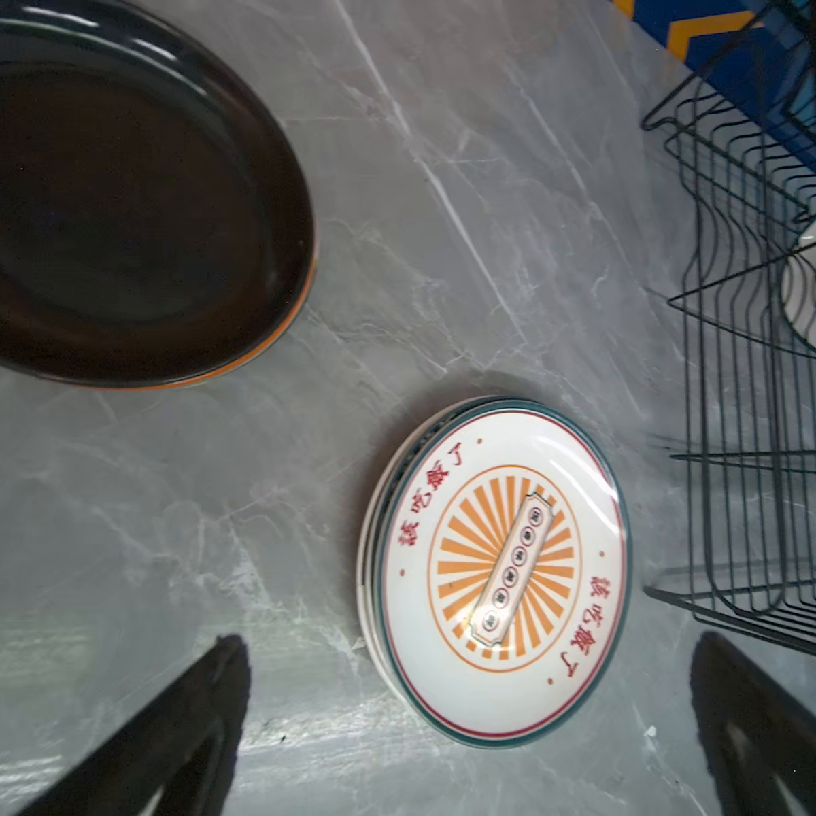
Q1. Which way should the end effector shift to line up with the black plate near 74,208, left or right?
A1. left

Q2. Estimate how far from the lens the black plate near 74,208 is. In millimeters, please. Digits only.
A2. 180

